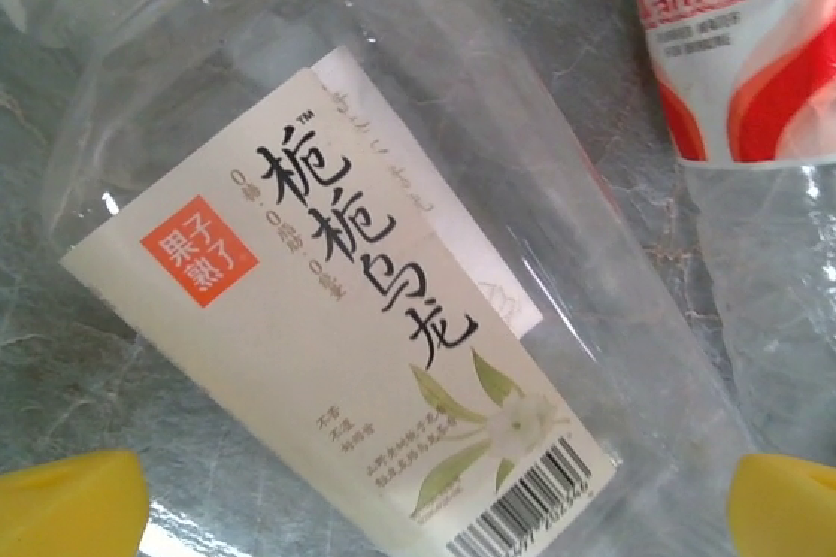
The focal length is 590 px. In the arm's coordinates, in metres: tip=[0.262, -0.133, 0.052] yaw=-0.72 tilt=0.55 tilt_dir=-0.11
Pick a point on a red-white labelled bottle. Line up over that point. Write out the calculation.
Red-white labelled bottle: pixel (765, 39)
Going straight down, the gripper lands at: (350, 394)
Gap right in the image ~ 0.072 m
Gap up in the image ~ 0.073 m
Image right, in the arm's axes = (cos(yaw), sin(yaw)) = (cos(-0.72), sin(-0.72)) = (0.752, -0.659)
Image up, in the arm's axes = (-sin(yaw), cos(yaw)) = (0.659, 0.752)
Move = gap right * image right + gap up * image up = 0.072 * (0.752, -0.659) + 0.073 * (0.659, 0.752) = (0.102, 0.007) m
Goal = tip + move = (0.262, -0.133) + (0.102, 0.007) = (0.364, -0.126) m
Length of the move = sqrt(0.102**2 + 0.007**2) = 0.102 m
Lined up already (within 0.02 m)? 0.102 >= 0.02, so no
